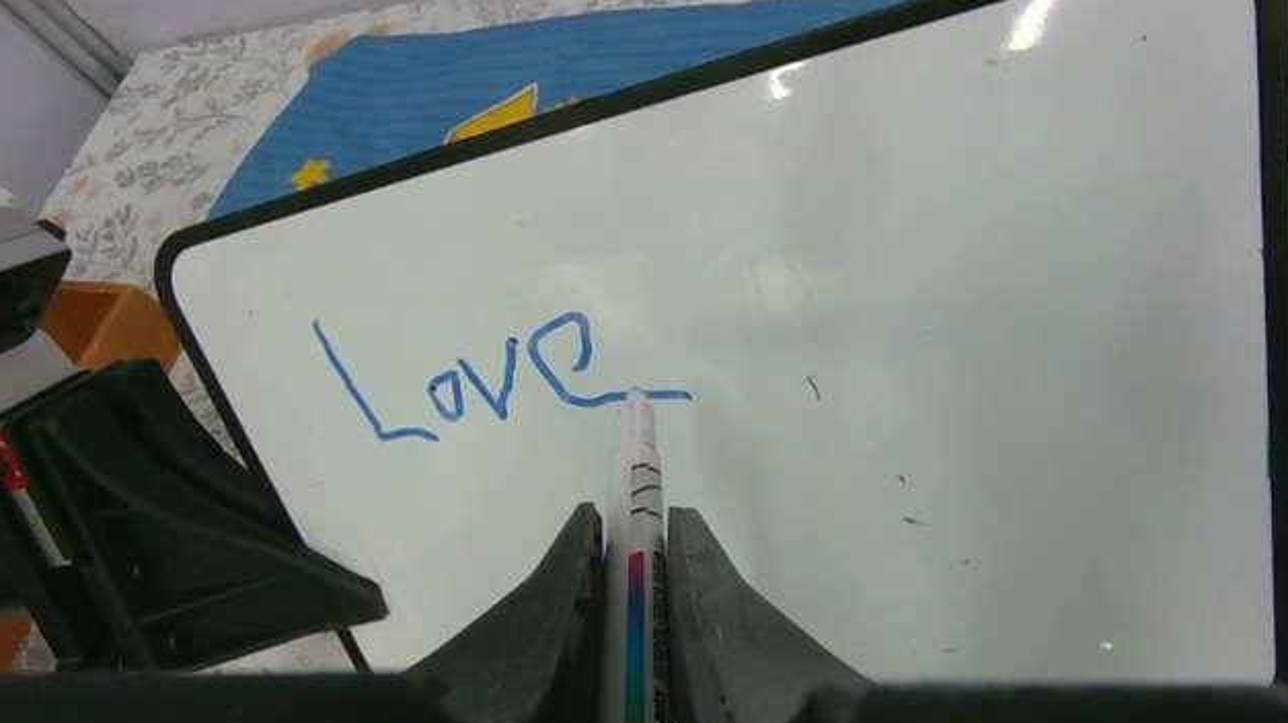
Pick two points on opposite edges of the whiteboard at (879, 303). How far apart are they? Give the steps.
Real size ~ 30.2 cm
Endpoints: (167, 303), (1286, 303)
Size in the image = 1286 - 167 = 1119 px
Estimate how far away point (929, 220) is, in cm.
20.7
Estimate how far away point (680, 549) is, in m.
0.122
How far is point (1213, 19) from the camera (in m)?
0.177
